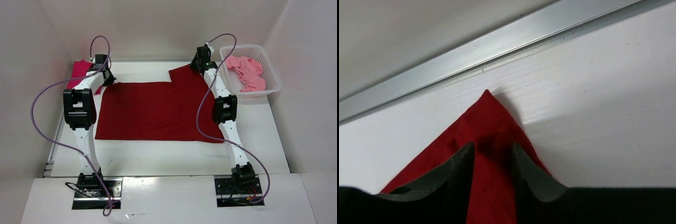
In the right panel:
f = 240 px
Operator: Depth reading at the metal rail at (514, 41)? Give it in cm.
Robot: Around 15.7cm.
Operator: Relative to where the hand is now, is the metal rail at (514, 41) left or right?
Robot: Right.
